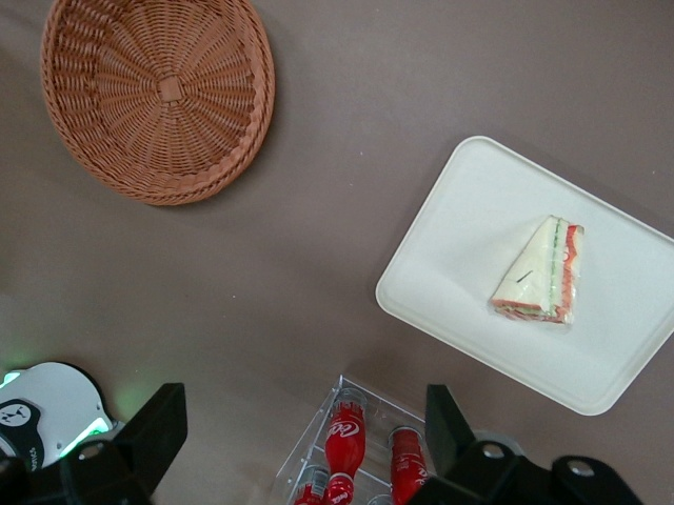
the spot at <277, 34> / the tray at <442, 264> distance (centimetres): 37
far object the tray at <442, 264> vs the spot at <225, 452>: spot at <225, 452>
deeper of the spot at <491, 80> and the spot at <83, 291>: spot at <83, 291>
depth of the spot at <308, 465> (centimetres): 54
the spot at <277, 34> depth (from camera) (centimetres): 51
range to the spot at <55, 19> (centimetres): 48
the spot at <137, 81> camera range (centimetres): 53
